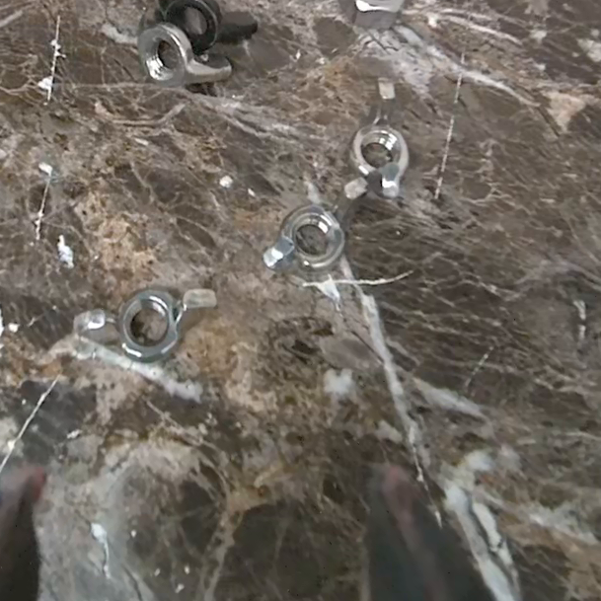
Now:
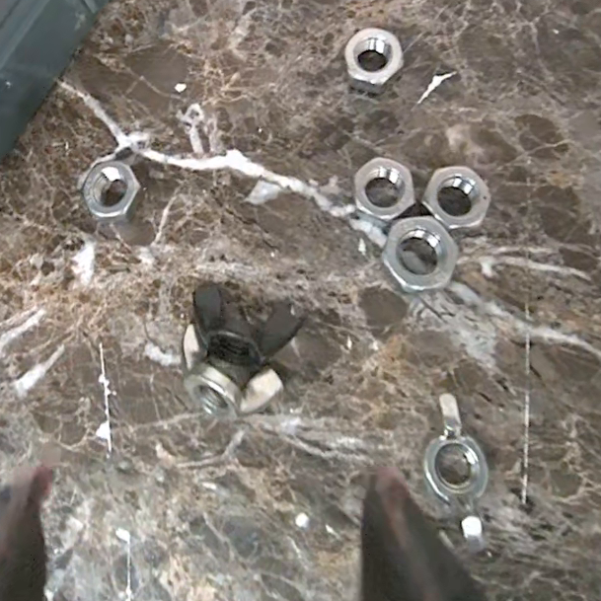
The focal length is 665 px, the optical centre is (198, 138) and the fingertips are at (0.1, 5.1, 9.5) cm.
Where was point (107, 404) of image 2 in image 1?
[54, 63]
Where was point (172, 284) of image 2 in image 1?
out of view
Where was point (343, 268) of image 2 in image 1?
out of view
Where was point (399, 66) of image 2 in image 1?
out of view
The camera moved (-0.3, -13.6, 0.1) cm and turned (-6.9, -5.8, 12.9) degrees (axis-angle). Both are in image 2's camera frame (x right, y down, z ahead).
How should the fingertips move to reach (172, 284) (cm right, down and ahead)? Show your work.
Match in image 1: out of view, so can't triangulate
Depth by eye ≈ 25.3 cm
Right of the camera ≈ -1.0 cm
Down from the camera ≈ 5.2 cm
From the fingertips = (right, down, depth) - fingertips = (-1.0, 5.2, 25.3) - (0.1, 5.1, 9.5) = (-1.1, 0.1, 15.8) cm
Between the fingers? no
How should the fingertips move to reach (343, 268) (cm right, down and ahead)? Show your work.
Match in image 1: out of view, so can't triangulate
Depth by eye ≈ 24.4 cm
Right of the camera ≈ 5.3 cm
Down from the camera ≈ 4.5 cm
From the fingertips = (right, down, depth) - fingertips = (5.3, 4.5, 24.4) - (0.1, 5.1, 9.5) = (5.2, -0.6, 14.9) cm
Between the fingers? no
